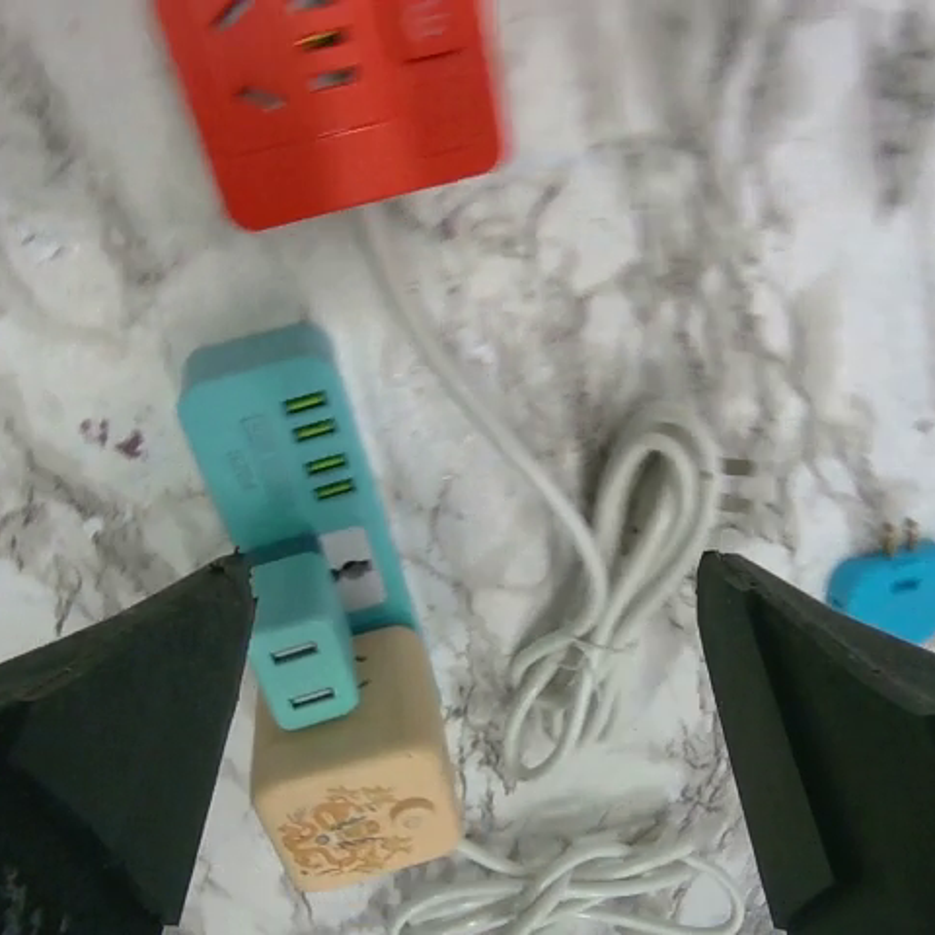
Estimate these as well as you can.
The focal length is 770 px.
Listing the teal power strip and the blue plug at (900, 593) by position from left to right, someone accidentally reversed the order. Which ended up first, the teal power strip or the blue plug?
the blue plug
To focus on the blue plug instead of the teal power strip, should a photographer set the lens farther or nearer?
farther
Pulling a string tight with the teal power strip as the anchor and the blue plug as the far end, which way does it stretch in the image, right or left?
right
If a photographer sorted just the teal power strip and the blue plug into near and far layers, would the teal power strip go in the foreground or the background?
the foreground
